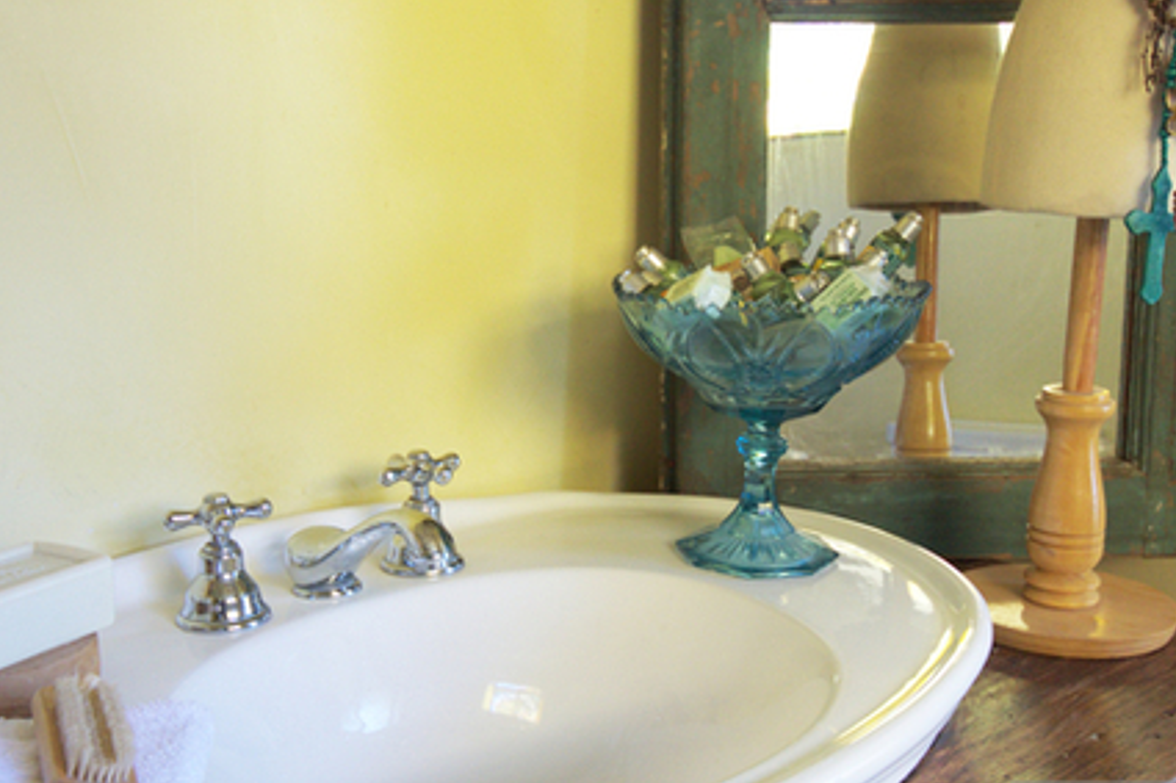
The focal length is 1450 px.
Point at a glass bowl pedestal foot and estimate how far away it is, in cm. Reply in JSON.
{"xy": [756, 521], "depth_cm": 86.9}
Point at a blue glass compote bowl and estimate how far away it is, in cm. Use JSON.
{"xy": [765, 399], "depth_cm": 85.2}
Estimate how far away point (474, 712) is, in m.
0.812
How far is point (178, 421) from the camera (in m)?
0.820
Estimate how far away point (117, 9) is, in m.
0.766
